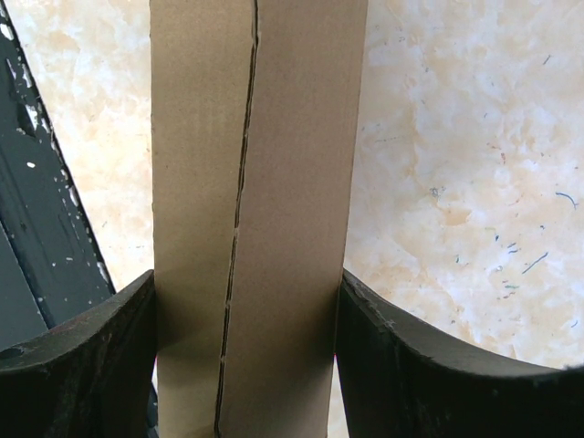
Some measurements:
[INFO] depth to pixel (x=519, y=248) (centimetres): 32.5
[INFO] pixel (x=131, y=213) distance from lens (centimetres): 29.9
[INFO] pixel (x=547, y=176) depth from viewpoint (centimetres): 31.4
